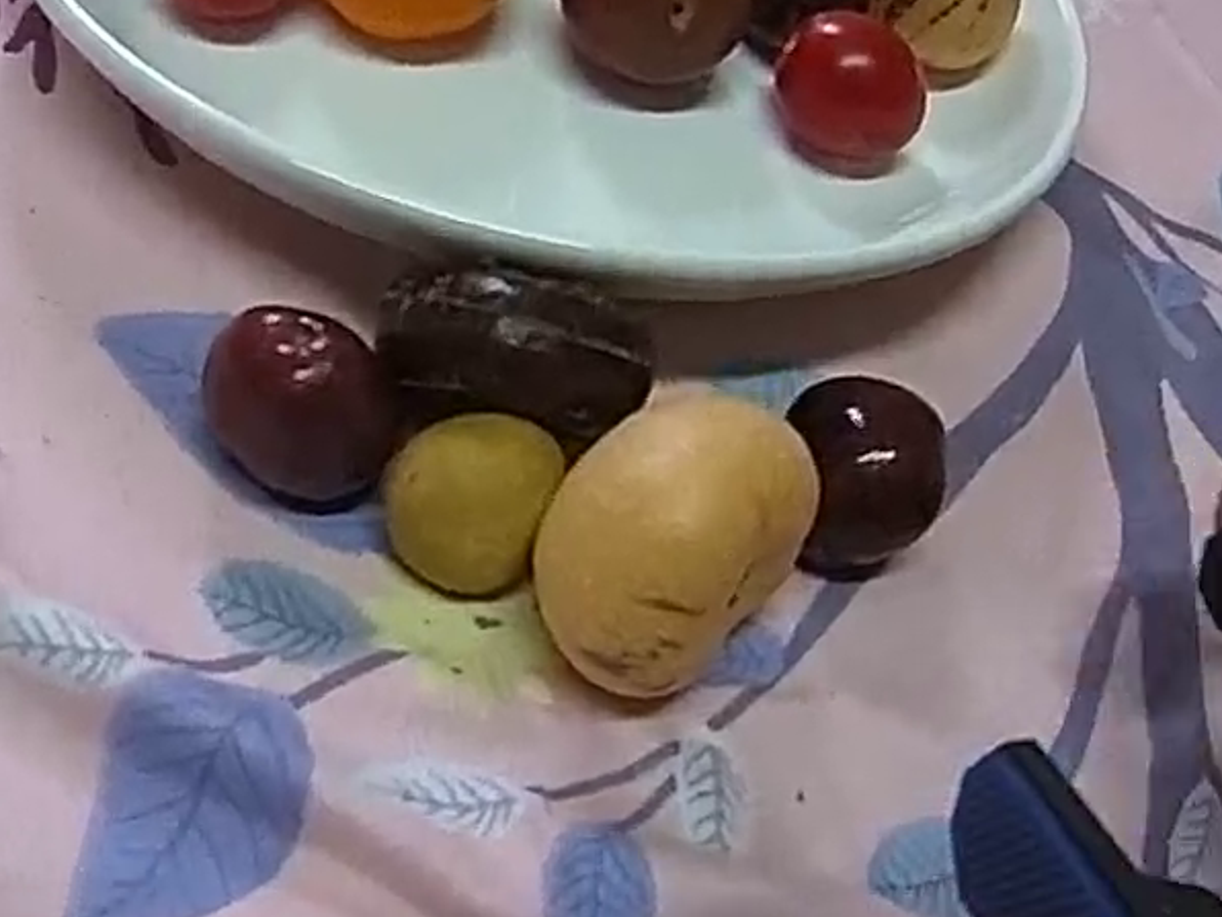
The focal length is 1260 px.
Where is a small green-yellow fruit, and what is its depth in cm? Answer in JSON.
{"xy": [474, 501], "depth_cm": 18.5}
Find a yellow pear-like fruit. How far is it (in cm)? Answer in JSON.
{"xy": [667, 540], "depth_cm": 16.4}
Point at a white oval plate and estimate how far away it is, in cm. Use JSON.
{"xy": [585, 195], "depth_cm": 24.5}
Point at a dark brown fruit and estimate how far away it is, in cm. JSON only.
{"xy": [513, 345], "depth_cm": 19.1}
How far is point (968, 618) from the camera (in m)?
0.20
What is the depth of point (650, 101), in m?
0.27
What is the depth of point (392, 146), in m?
0.24
